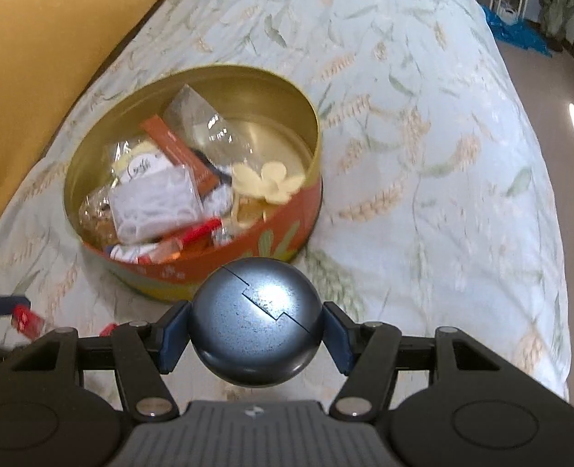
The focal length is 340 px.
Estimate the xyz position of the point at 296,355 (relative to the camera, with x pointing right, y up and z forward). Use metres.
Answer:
(0.004, -0.044, 0.118)

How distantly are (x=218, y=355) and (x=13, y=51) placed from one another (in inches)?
21.39

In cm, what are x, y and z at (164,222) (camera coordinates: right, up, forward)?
(-11.4, 1.0, 30.2)

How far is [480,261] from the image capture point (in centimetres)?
28.9

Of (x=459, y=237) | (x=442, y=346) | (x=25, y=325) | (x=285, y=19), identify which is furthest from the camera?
(x=285, y=19)

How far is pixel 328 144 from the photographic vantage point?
38.8 cm

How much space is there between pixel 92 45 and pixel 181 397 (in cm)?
60.2

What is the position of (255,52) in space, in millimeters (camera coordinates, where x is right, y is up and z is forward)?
(-48, 301, 512)

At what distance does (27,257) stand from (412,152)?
48.6 cm

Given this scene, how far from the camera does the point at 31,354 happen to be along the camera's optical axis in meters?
0.065

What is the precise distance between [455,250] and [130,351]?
0.300 m

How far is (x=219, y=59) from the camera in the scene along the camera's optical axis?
50.8cm

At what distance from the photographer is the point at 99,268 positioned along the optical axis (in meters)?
0.330

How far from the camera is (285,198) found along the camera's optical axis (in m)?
0.310

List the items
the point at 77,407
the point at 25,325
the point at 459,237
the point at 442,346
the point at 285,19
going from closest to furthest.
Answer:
the point at 77,407
the point at 442,346
the point at 25,325
the point at 459,237
the point at 285,19

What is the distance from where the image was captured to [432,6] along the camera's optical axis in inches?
22.89

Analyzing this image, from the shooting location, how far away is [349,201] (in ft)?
1.125

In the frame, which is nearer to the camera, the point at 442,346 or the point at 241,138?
the point at 442,346

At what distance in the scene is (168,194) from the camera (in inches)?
12.06

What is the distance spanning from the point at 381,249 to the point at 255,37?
45.3cm

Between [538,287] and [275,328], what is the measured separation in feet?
0.969

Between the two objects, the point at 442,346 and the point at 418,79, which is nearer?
the point at 442,346
